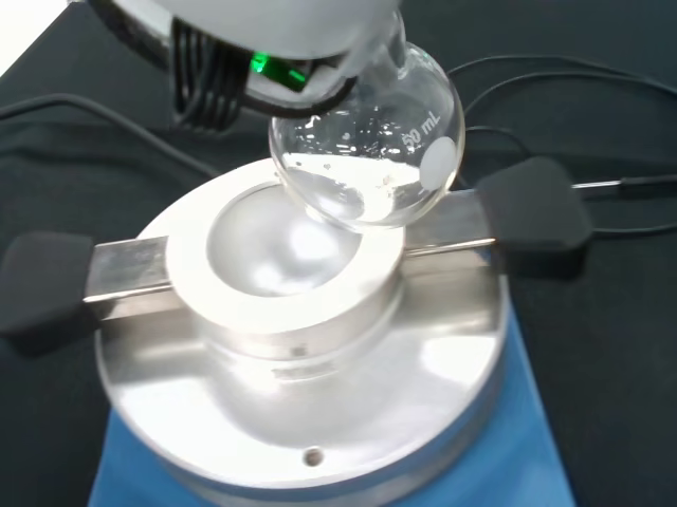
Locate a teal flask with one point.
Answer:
Not found
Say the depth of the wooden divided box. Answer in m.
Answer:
Not in this picture
